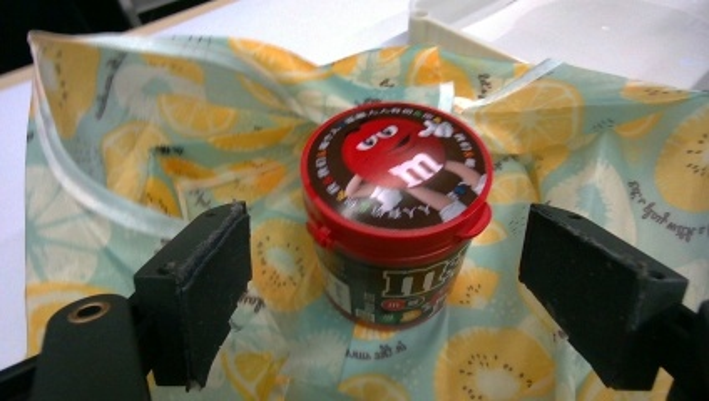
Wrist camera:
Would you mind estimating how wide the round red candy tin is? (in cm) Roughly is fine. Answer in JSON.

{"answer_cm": 6}

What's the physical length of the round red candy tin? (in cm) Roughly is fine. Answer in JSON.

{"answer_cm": 9}

